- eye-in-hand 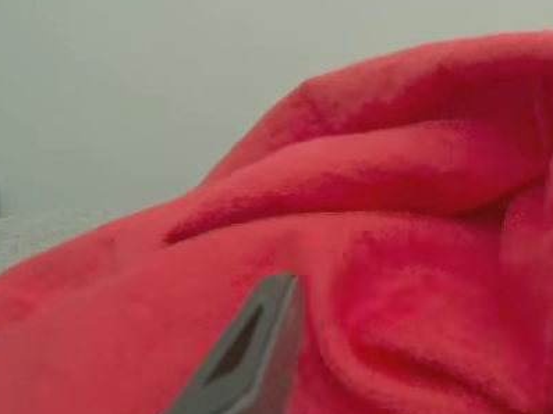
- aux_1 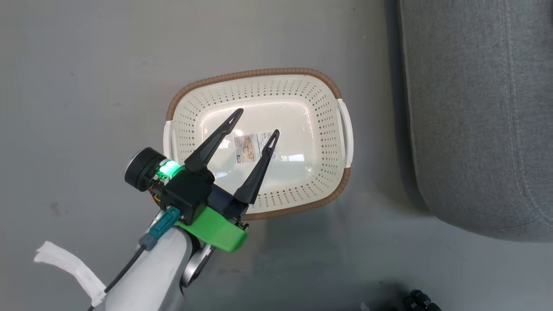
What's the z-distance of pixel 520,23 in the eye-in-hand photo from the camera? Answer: I'd say 699 mm.
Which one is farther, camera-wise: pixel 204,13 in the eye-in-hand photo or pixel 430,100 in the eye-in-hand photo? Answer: Pixel 204,13 in the eye-in-hand photo lies farther out.
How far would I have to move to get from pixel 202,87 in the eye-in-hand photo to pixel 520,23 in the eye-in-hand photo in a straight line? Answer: My estimate is 338 mm.
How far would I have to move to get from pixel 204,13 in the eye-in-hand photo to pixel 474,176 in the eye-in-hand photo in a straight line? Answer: About 509 mm.
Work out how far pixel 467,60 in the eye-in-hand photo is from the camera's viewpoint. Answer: 134 mm.
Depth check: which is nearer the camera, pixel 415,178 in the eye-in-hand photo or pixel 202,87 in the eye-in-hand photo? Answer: Pixel 415,178 in the eye-in-hand photo is nearer.
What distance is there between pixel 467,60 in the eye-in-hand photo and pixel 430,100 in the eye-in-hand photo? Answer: approx 12 mm
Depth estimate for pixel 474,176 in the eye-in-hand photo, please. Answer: Somewhere near 133 mm.
